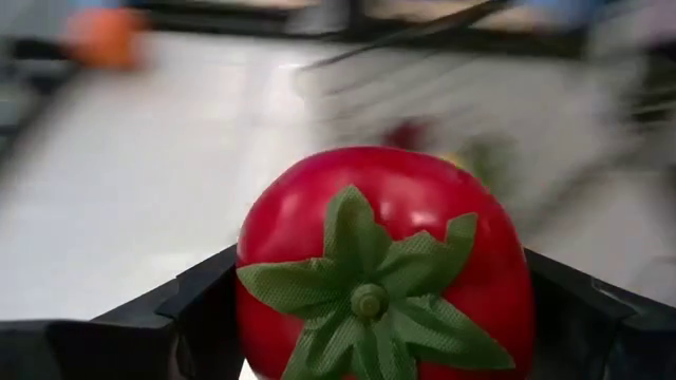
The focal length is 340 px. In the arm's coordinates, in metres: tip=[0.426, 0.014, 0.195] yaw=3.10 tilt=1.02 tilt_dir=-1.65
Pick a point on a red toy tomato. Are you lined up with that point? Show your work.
Red toy tomato: at (381, 253)
Spot straight below the gripper: (372, 252)
Gap right in the image ≈ -0.005 m (measured parallel to the ground, though from here the point appears right of the landing spot)
Gap up in the image ≈ -0.022 m
Image right, in the arm's axes = (cos(yaw), sin(yaw)) = (cos(3.10), sin(3.10)) = (-0.999, 0.042)
Image up, in the arm's axes = (-sin(yaw), cos(yaw)) = (-0.042, -0.999)
Move = gap right × image right + gap up × image up = -0.005 × (-0.999, 0.042) + (-0.022) × (-0.042, -0.999) = (0.006, 0.022) m
New position = tip + move = (0.426, 0.014) + (0.006, 0.022) = (0.432, 0.036) m
Distance to move = √(0.006² + 0.022²) = 0.023 m
Lined up (within 0.02 m)? 0.023 ≥ 0.02, so no
